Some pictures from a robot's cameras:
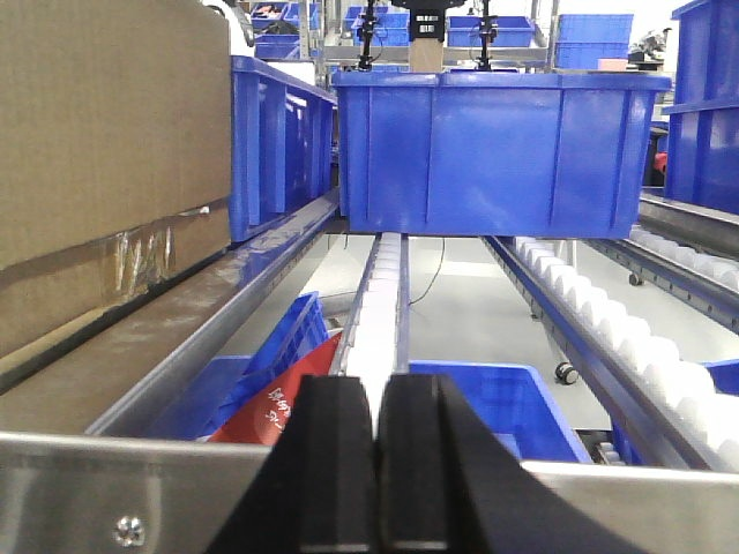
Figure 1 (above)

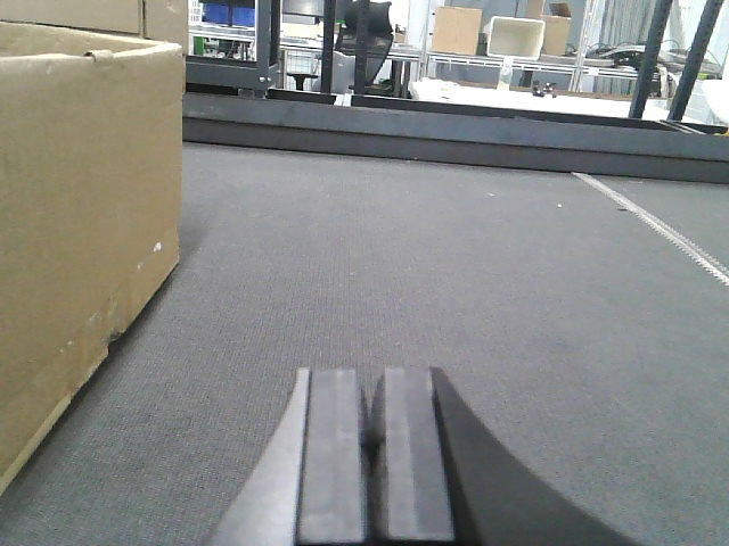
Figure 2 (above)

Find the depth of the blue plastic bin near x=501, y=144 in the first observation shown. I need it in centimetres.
Close to 61.2 cm.
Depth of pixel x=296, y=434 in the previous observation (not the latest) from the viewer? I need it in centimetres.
Close to 9.3 cm.
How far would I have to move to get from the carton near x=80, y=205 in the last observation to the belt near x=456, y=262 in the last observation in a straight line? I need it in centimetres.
Estimated: 36.8 cm.
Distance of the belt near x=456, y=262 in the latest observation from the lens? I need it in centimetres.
Estimated at 57.6 cm.
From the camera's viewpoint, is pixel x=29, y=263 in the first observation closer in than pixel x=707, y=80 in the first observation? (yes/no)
yes
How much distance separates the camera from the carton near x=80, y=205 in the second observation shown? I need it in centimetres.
Somewhere near 30.7 cm.
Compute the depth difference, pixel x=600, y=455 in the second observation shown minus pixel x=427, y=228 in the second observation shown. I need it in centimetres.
Just about -33.0 cm.
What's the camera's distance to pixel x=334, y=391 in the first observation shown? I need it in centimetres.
10.5 cm.
